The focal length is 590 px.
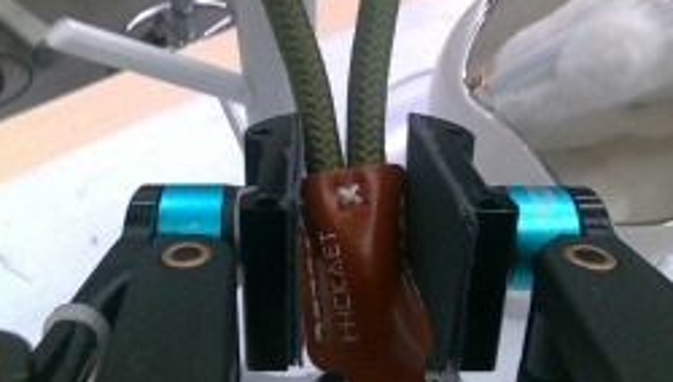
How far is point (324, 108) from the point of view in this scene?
10.7 centimetres

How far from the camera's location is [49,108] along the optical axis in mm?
351

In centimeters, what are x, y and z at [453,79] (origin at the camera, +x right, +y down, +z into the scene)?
(4.6, -4.5, 23.4)

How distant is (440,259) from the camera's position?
0.288 feet

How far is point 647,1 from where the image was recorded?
176 mm

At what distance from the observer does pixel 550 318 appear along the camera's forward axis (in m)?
0.07

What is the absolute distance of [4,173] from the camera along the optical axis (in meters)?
0.31

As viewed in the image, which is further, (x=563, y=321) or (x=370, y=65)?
(x=370, y=65)

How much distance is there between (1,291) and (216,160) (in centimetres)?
12.4

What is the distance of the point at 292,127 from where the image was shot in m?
0.10

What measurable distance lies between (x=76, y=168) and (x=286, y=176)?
26.1 centimetres

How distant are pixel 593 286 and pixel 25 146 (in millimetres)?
334

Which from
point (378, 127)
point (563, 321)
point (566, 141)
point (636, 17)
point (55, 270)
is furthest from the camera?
point (55, 270)

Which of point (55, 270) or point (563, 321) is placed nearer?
point (563, 321)

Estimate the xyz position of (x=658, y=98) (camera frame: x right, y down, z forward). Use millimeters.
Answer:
(105, -31, 196)

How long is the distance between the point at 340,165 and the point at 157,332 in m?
0.05

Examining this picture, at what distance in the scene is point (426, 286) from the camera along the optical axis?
9.4 cm

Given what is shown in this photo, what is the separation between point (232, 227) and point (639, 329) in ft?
0.18

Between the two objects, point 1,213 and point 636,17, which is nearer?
point 636,17

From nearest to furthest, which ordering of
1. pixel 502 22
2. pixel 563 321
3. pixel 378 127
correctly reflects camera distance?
pixel 563 321 → pixel 378 127 → pixel 502 22

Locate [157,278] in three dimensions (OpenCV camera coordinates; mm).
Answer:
(-22, 10, 70)

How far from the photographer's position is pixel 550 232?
0.284ft

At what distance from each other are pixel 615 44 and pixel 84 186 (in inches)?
10.04
